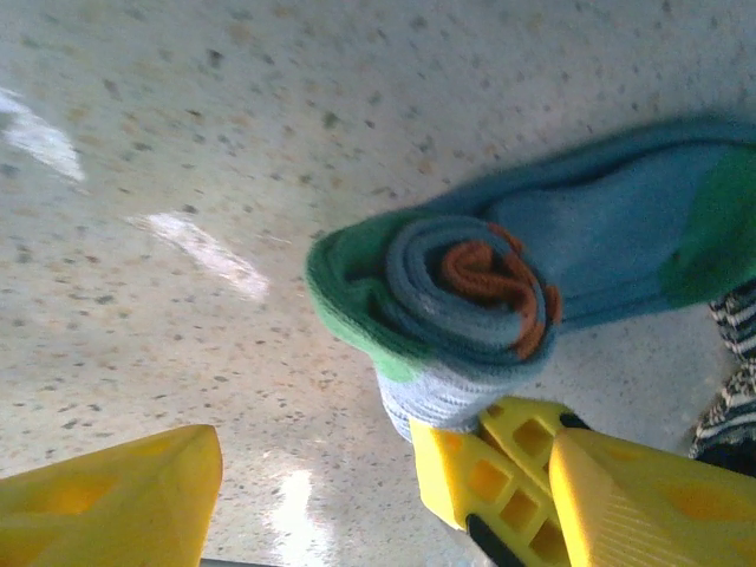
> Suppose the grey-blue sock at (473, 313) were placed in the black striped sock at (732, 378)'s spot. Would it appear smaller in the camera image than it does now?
yes
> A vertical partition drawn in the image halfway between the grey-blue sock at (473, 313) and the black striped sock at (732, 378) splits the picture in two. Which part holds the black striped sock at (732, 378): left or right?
right
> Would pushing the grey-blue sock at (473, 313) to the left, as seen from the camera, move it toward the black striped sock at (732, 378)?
no
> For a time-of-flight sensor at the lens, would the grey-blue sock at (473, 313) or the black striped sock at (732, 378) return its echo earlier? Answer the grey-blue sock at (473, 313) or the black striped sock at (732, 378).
the grey-blue sock
